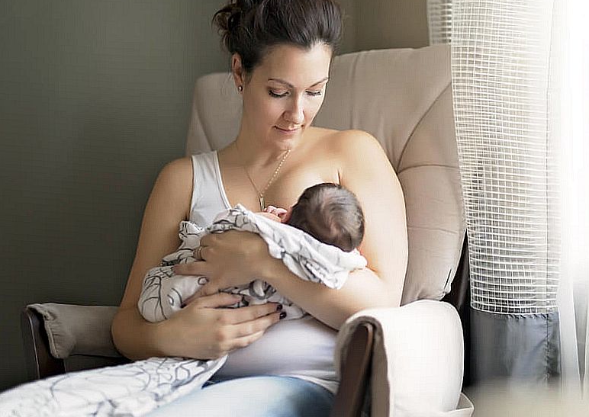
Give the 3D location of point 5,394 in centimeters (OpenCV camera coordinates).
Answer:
(-42, 27, 113)

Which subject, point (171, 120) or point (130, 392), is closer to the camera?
point (130, 392)

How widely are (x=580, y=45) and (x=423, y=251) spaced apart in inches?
17.3

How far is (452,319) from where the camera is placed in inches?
51.2

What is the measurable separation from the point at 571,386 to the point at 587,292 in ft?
0.53

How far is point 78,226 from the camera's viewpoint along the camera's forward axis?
1336 millimetres

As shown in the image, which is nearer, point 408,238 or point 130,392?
point 130,392

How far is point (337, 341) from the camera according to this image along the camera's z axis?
1.14m

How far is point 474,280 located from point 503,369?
0.16 meters

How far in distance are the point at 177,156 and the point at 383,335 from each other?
513 mm

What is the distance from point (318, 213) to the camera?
114 centimetres

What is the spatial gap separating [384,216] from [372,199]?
35 millimetres

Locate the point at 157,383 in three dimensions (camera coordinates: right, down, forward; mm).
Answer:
(-205, 263, 1154)

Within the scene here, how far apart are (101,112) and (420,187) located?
1.89 ft

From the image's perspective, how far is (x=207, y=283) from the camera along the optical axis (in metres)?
1.21

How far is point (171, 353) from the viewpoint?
3.98 ft

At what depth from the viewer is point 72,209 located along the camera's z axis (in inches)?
52.5

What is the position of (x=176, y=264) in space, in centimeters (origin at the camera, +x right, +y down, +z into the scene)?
(-19, 9, 126)

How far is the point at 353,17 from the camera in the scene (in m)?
1.36

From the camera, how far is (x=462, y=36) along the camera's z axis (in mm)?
1333
